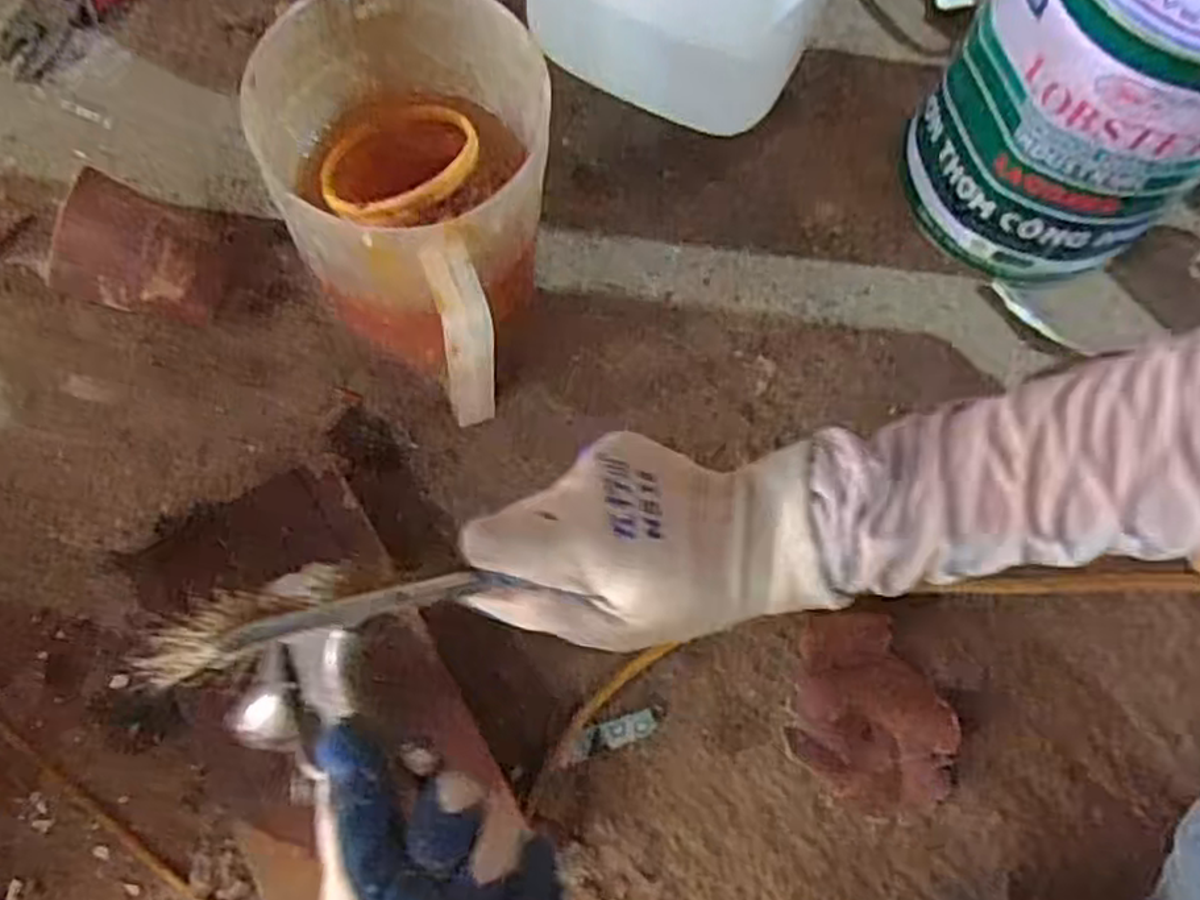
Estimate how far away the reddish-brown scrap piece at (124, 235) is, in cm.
58.3
